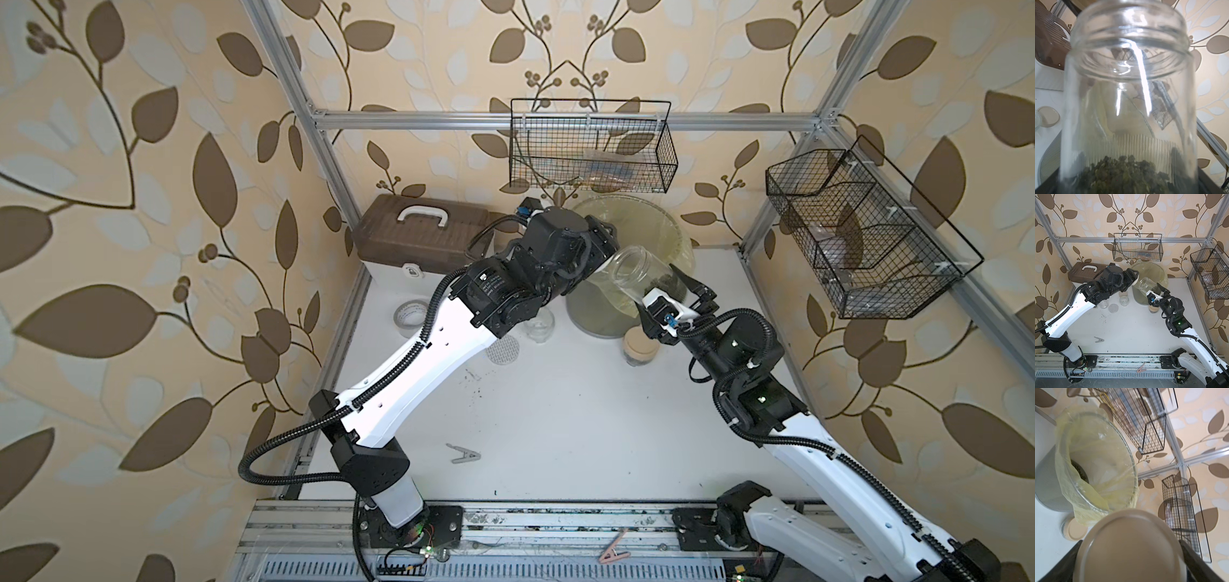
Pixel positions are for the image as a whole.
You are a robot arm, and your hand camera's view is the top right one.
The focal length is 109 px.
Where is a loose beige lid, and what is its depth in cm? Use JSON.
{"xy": [1048, 116], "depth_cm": 43.8}
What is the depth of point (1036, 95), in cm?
46.5
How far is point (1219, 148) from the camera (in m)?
0.45
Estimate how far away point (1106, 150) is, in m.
0.12
